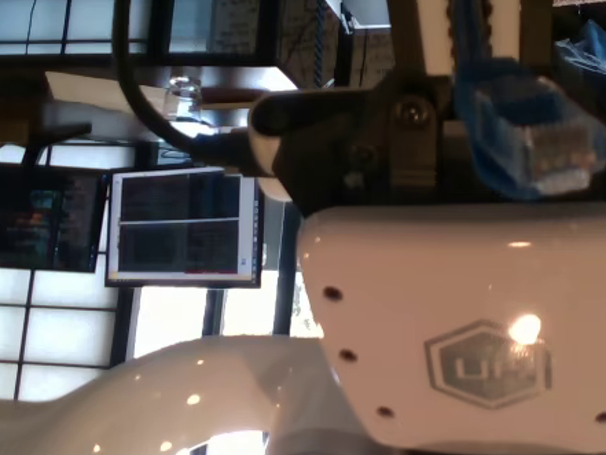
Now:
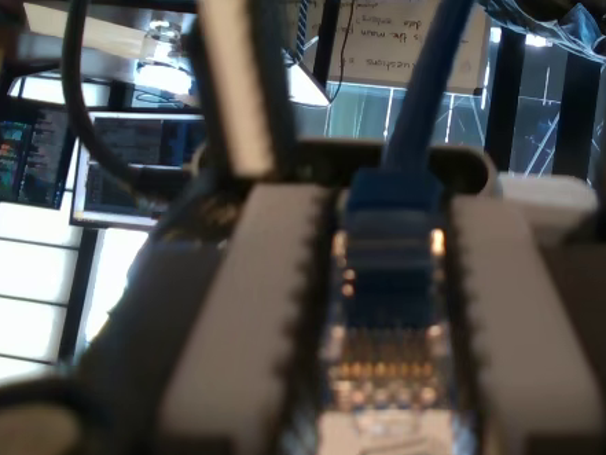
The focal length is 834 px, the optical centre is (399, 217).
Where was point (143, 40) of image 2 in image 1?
[165, 97]
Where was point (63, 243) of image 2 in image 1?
[100, 306]
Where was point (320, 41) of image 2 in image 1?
[336, 83]
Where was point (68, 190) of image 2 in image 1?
[101, 252]
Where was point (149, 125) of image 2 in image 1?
[175, 181]
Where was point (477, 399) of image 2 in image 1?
on the gripper
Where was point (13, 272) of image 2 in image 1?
[53, 338]
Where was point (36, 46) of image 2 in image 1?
[60, 114]
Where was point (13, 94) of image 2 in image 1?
[40, 163]
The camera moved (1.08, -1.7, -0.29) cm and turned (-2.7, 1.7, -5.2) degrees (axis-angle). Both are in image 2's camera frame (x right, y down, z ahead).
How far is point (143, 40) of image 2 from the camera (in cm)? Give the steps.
Match in image 1: (165, 97)
Lens distortion: small
Corrected for the turn = (165, 97) rotated by (2.7, -1.7, 5.2) degrees = (150, 33)
Shift in x = 150 − 143 = 7 px, too small to triangulate
Depth ≈ 186.9 cm
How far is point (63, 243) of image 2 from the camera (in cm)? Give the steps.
Match in image 1: (100, 306)
Lens distortion: small
Corrected for the turn = (100, 306) rotated by (2.7, -1.7, 5.2) degrees = (68, 238)
Shift in x = 68 − 63 = 5 px, too small to triangulate
Depth ≈ 241.1 cm
